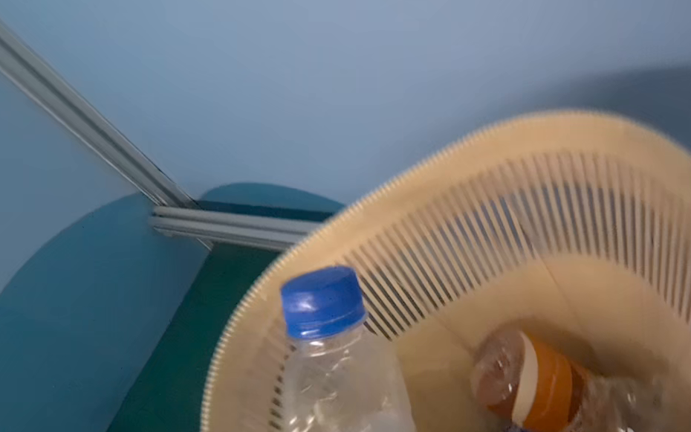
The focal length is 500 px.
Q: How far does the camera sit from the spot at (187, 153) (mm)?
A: Around 681 mm.
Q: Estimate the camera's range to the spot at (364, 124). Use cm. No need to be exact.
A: Around 47 cm.
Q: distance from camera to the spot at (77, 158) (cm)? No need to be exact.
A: Around 72 cm.
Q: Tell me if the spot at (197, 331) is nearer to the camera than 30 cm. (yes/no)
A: No.
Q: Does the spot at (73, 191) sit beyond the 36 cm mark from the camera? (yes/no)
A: Yes.
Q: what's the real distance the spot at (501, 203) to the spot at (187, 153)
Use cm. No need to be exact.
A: Around 50 cm.
